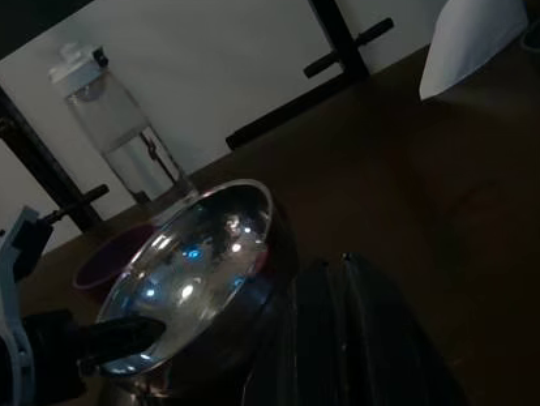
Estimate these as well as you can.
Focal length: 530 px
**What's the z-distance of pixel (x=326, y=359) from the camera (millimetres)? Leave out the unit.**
73

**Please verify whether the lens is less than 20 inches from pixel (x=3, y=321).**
Yes.

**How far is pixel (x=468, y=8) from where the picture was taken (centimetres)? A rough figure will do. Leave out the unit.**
55

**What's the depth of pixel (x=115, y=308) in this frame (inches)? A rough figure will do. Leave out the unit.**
16

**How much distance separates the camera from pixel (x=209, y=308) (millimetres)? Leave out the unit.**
382

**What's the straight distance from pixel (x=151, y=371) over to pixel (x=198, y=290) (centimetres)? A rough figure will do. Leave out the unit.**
9

